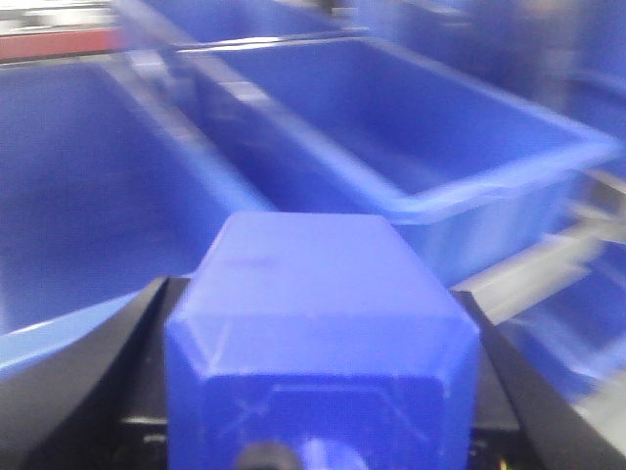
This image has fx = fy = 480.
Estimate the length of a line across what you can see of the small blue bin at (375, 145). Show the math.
Physical size ≈ 53.6 cm
Opposite edges: (187, 64), (557, 223)
Size in pixels = sqrt((557 - 187)^2 + (223 - 64)^2) = 403 px
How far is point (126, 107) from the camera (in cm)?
62.6
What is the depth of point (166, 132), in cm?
52.1
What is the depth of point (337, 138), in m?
0.881
